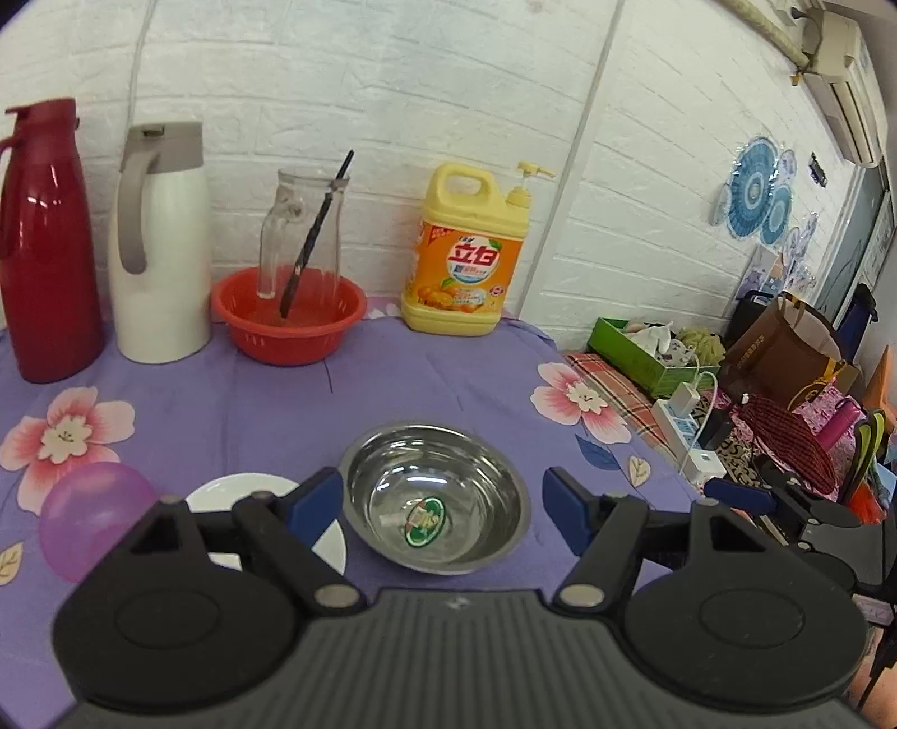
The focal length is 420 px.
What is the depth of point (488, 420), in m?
0.46
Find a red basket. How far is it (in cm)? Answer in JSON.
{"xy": [272, 345], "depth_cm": 40.7}
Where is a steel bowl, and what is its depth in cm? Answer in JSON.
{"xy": [434, 497], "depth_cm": 33.0}
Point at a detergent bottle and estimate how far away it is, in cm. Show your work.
Location: (468, 247)
Edges: (433, 333), (492, 175)
Span in the image = sqrt((492 - 433)^2 + (333 - 175)^2) = 169 px
True span ≈ 23.1 cm
Depth = focal length * true span / span in the image = 420 * 23.1 / 169 = 57.4 cm
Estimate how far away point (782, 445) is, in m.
0.77
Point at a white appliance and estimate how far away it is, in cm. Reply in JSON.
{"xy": [160, 247], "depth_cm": 31.3}
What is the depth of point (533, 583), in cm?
29.6
